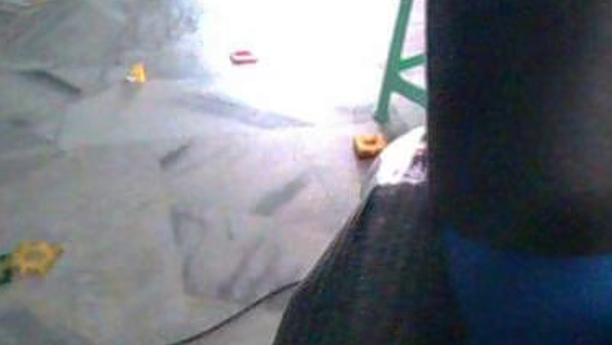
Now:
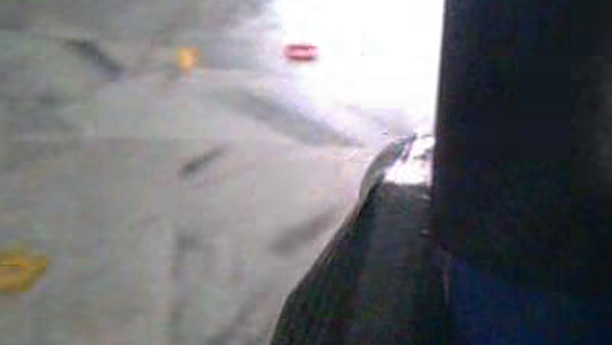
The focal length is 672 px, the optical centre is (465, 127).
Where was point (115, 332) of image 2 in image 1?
[138, 290]
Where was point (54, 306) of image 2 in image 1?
[79, 279]
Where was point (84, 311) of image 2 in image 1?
[106, 279]
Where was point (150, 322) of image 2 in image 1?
[165, 279]
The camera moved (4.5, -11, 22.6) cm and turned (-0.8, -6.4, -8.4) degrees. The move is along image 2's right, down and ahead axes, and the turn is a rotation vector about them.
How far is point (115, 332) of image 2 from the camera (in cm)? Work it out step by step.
Match in image 1: (138, 290)
Lens distortion: small
With the camera's turn undone = (138, 290) rotated by (0.8, 6.4, 8.4) degrees = (209, 231)
Parallax in y = 231 - 332 = -101 px
Pixels from centre = 231 - 127 = 104 px
Depth = (focal length * move down - pixels from centre * move ahead) / parallax = (672 * (-11) - 104 * 22.6) / (-101) = (-7392 - 2350.4) / (-101) = -9742.4 / (-101) = 96.5 cm
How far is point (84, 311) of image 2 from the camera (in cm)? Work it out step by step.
Match in image 1: (106, 279)
Lens distortion: small
With the camera's turn undone = (106, 279) rotated by (0.8, 6.4, 8.4) degrees = (182, 216)
Parallax in x = 182 - 84 = 98 px
Pixels from centre = 182 - 465 = -283 px
Depth = (focal length * move right - pixels from centre * move ahead) / parallax = (672 * 4.5 - (-283) * 22.6) / 98 = (3024 - (-6395.8)) / 98 = 9419.8 / 98 = 96.1 cm
